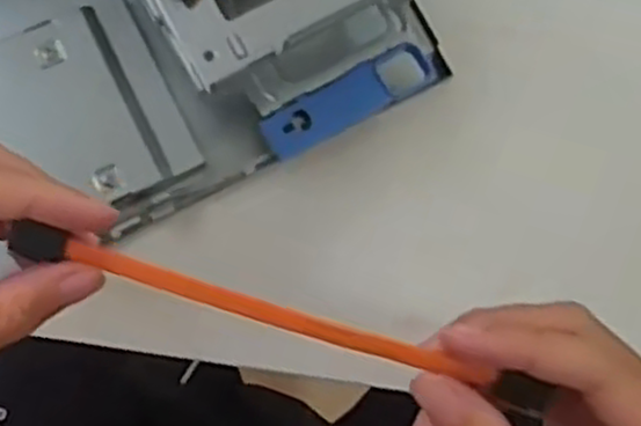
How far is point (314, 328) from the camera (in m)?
0.271
